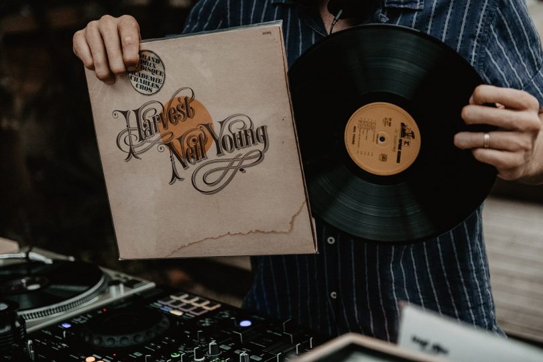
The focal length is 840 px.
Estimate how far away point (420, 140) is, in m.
1.147
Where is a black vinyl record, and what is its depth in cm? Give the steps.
Pixel: (387, 133)
Edge pixels: (349, 29), (424, 238)
Apparent size = sqrt((424 - 349)^2 + (238 - 29)^2) = 222 px
Physical size: about 30.5 cm
Depth = focal length * physical size / apparent size = 840 * 30.5 / 222 = 115.4 cm
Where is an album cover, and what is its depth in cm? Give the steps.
Pixel: (203, 149)
Edge pixels: (187, 36), (219, 255)
Apparent size = sqrt((219 - 187)^2 + (255 - 36)^2) = 221 px
Physical size: about 30.9 cm
Depth = focal length * physical size / apparent size = 840 * 30.9 / 221 = 117.4 cm
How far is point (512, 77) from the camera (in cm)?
128.2
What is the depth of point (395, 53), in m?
1.117
